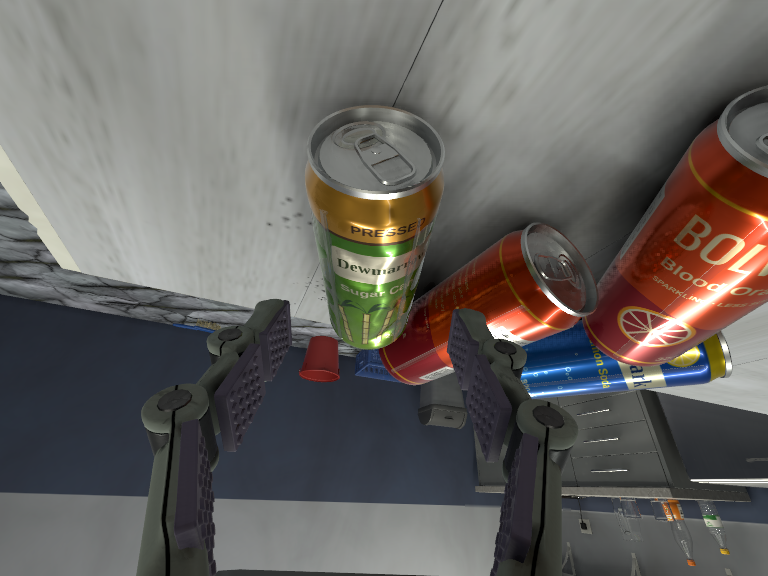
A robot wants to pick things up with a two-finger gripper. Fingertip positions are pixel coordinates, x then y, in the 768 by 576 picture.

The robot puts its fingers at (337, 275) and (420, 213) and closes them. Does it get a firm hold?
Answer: No

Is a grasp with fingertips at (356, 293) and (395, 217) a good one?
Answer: No

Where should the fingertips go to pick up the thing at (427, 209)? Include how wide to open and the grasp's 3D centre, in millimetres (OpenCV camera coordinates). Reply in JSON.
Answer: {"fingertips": [[306, 244], [439, 253]], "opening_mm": 68, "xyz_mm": [-5, -20, 170]}

